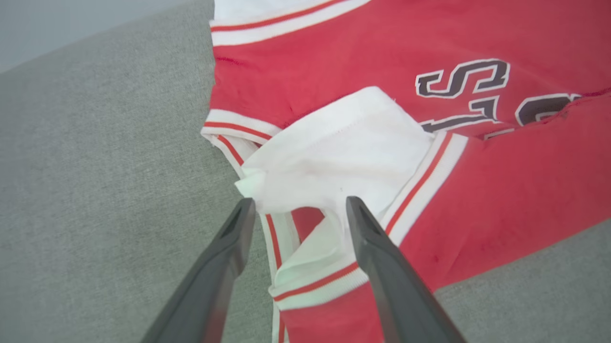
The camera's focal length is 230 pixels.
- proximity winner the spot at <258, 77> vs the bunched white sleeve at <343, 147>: The bunched white sleeve at <343, 147>.
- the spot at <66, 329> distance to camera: 16 centimetres.
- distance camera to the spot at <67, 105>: 21 centimetres.
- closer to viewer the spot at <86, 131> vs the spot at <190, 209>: The spot at <190, 209>.
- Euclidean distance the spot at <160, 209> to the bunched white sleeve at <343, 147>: 14 centimetres.
